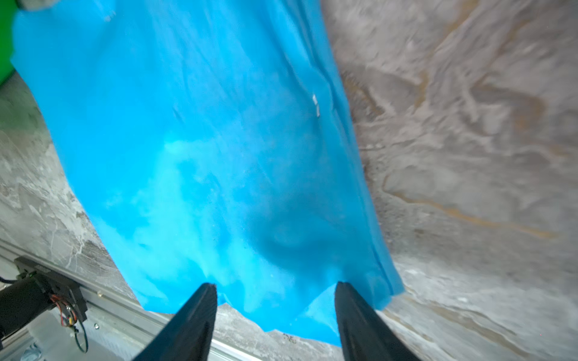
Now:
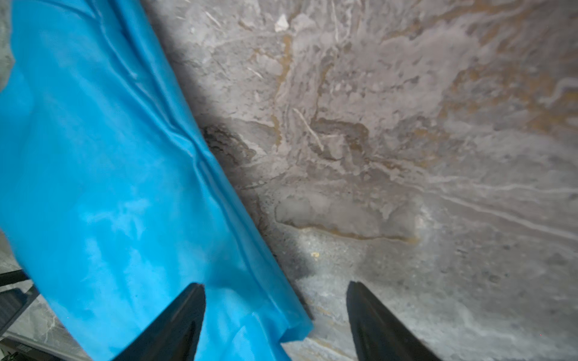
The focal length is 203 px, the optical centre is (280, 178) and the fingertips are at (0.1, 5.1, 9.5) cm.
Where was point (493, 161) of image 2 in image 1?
out of view
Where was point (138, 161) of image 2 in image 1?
[256, 94]
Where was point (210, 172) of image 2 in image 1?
[341, 122]
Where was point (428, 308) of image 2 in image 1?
[532, 303]
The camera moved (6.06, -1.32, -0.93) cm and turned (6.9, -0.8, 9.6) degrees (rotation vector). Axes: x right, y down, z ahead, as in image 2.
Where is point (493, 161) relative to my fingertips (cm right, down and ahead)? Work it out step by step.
In image 1: out of view, so can't triangulate
Depth by eye ≈ 7.9 cm
Right of the camera = (x − centre x) × depth / focal length = (493 − 280) × 7.9 / 203 = 8.3 cm
Down from the camera = (y − centre y) × depth / focal length = (161 − 178) × 7.9 / 203 = -0.7 cm
From the fingertips = (right, down, depth) − fingertips = (8.3, -0.7, 7.9) − (0.1, 5.1, 9.5) = (8.2, -5.8, -1.6) cm
Would the fingertips close on that exact spot? no
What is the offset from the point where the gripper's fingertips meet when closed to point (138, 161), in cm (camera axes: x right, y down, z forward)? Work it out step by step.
In image 1: (256, 94)
Lens distortion: small
With the camera's turn undone = (256, 94) rotated by (-6.9, 0.8, -9.6) degrees = (249, 126)
Shift in x = 249 − 138 = 111 px
Pixels from centre = 249 − 280 = -31 px
Depth = (focal length × move right − pixels from centre × move ahead) / shift = (203 × 6.06 − (-31) × (-0.93)) / 111 = (1230.18 − 28.83) / 111 = 1201.35 / 111 = 10.8 cm
Right of the camera = (x − centre x) × depth / focal length = (138 − 280) × 10.8 / 203 = -7.6 cm
Down from the camera = (y − centre y) × depth / focal length = (161 − 178) × 10.8 / 203 = -0.9 cm
From the fingertips = (right, down, depth) − fingertips = (-7.6, -0.9, 10.8) − (0.1, 5.1, 9.5) = (-7.7, -6.0, 1.3) cm
Would the fingertips close on that exact spot? no
